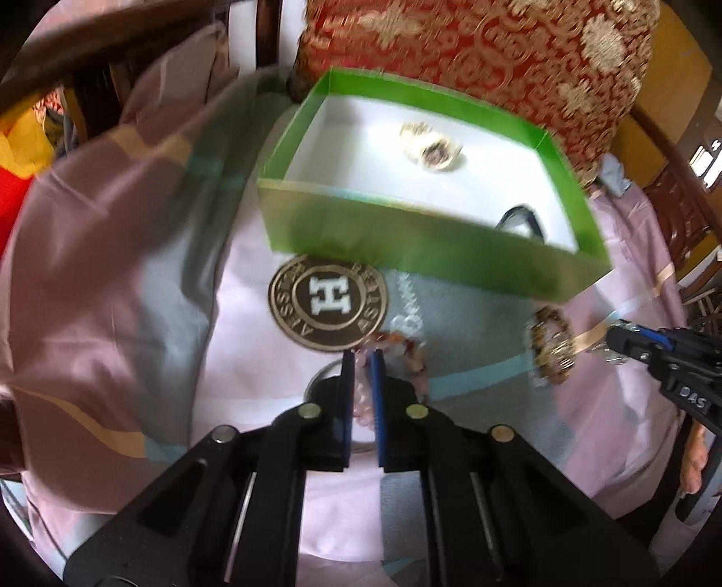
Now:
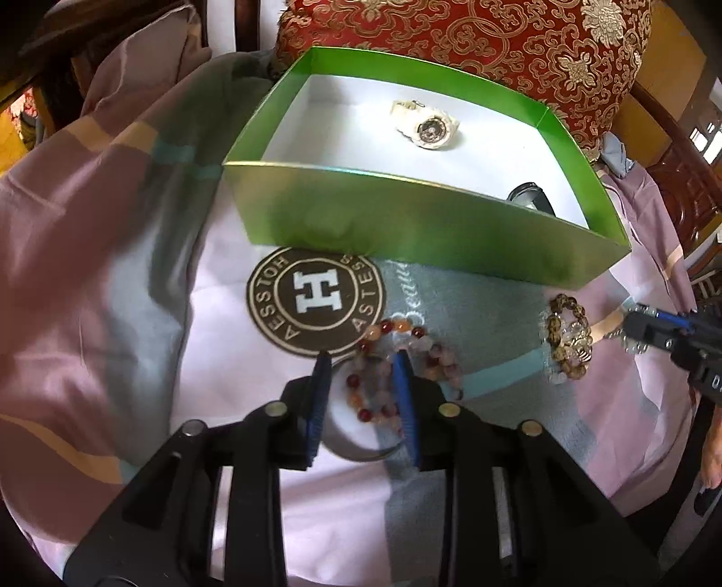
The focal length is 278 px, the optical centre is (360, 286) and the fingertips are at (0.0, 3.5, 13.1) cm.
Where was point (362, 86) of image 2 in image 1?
[374, 109]
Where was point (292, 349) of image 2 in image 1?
[307, 343]
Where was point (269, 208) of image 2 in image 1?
[290, 222]
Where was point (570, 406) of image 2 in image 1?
[551, 407]
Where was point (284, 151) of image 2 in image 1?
[303, 169]
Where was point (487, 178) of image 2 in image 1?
[485, 199]
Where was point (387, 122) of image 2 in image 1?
[396, 144]
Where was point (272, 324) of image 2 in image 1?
[290, 322]
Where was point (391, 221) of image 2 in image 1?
[395, 239]
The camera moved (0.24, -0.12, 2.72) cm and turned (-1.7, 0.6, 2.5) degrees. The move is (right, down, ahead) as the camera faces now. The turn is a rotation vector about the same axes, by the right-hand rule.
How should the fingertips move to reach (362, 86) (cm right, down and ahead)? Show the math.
In image 1: (374, 109)
Lens distortion: too large to triangulate
Estimated depth ≈ 23.7 cm
Right of the camera ≈ 0.1 cm
Down from the camera ≈ -21.0 cm
From the fingertips = (right, down, depth) − fingertips = (0.1, -21.0, 23.7) − (0.0, 3.5, 13.1) = (0.1, -24.5, 10.6) cm
Between the fingers? no
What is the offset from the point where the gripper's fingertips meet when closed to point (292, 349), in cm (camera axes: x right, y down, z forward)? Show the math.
In image 1: (307, 343)
Lens distortion: small
Without the rotation = (307, 343) rotated by (1.7, -0.6, -2.5) degrees = (307, 337)
Parallax in x = 307 − 292 = 15 px
Pixels from centre = 307 − 360 = -53 px
Depth = (focal length × move right − pixels from centre × move ahead) / parallax = (278 × 0.24 − (-53) × 2.72) / 15 = (66.72 − (-144.16)) / 15 = 210.88 / 15 = 14.1 cm
Right of the camera ≈ -3.6 cm
Down from the camera ≈ 3.3 cm
From the fingertips = (right, down, depth) − fingertips = (-3.6, 3.3, 14.1) − (0.0, 3.5, 13.1) = (-3.6, -0.2, 1.0) cm
Between the fingers? maybe
